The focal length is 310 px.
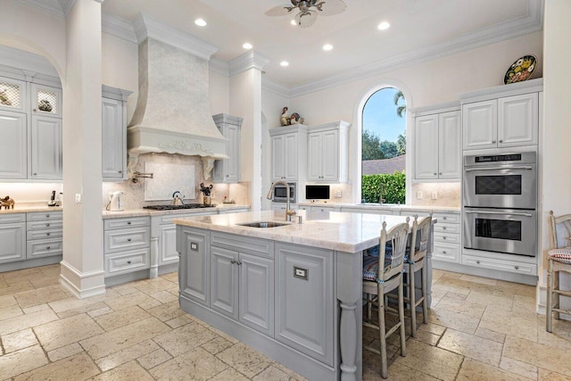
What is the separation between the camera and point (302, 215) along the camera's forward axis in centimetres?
341

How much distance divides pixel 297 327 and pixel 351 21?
412 centimetres

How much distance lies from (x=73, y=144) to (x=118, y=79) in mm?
1397

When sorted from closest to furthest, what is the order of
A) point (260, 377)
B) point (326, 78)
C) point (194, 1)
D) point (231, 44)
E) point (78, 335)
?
point (260, 377), point (78, 335), point (194, 1), point (231, 44), point (326, 78)

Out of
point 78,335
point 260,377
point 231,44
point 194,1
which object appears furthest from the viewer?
point 231,44

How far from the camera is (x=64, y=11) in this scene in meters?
3.88

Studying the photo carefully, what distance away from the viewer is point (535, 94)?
3918mm

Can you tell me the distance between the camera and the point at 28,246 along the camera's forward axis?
4.80 m

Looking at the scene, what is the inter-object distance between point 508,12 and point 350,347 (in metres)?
4.87

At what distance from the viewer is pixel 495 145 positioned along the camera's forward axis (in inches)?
165

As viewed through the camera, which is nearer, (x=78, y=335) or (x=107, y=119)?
(x=78, y=335)

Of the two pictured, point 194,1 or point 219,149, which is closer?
point 194,1

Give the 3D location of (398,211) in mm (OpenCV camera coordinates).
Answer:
(1817, 345, 4965)

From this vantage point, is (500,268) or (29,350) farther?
(500,268)

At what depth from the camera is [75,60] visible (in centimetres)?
368

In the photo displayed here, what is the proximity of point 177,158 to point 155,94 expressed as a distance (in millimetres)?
1110

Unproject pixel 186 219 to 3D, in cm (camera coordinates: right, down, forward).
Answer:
(-96, 29, 301)

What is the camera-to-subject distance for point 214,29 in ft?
15.6

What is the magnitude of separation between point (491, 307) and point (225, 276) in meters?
2.81

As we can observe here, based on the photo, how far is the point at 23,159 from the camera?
4.93 m

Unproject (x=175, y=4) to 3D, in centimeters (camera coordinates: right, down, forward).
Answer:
(-147, -247, 410)

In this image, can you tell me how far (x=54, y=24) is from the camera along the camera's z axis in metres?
3.87

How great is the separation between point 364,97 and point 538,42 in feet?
8.95
